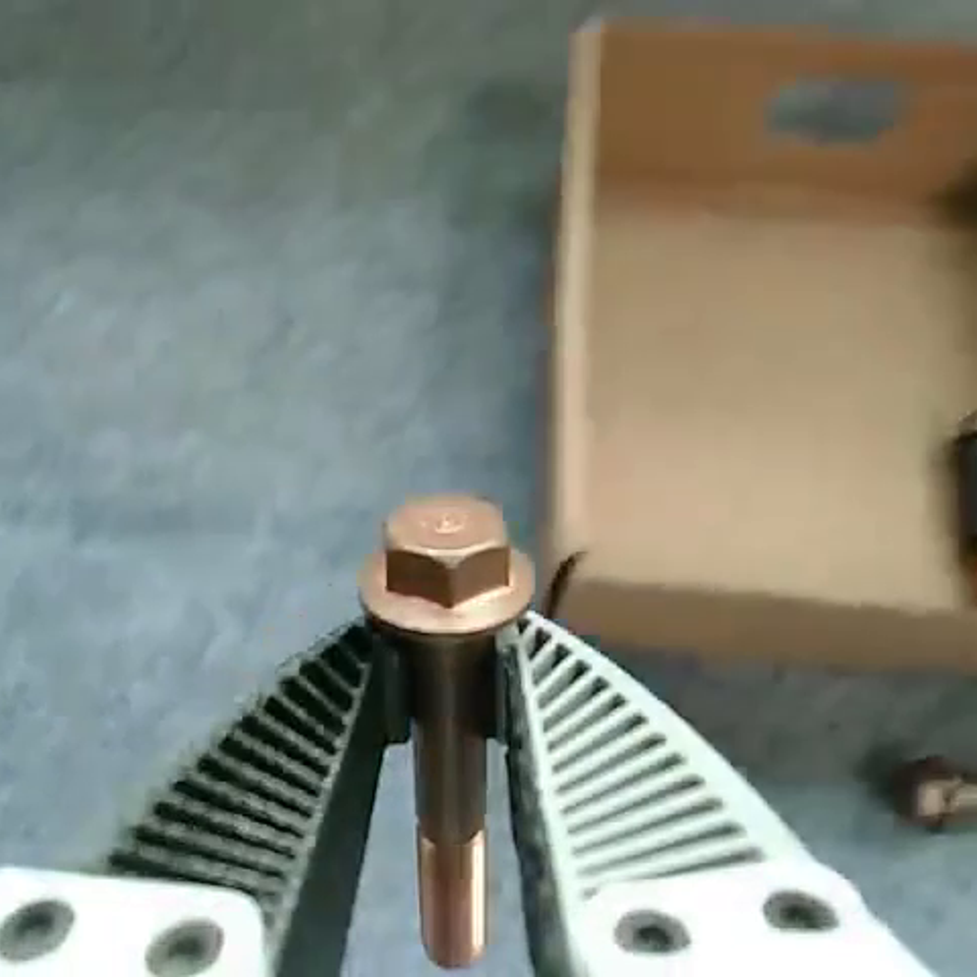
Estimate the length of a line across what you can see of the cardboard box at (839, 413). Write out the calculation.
True size ≈ 18.7 cm
Edges: (830, 663), (854, 38)
Apparent size = √((854 - 830)² + (663 - 38)²) = 625 px
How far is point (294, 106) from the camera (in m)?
0.35
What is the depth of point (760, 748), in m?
0.26
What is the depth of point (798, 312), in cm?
31.1
